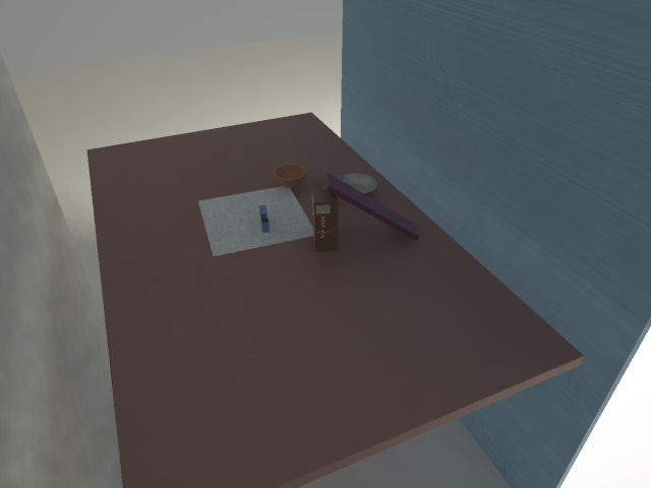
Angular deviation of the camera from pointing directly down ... 54°
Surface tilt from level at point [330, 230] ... 90°
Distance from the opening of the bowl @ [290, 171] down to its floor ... 1.3 in
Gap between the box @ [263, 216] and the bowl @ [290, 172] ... 5.3 in
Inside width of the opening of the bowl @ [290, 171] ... 3.3 in
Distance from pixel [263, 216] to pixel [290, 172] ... 10.3 in
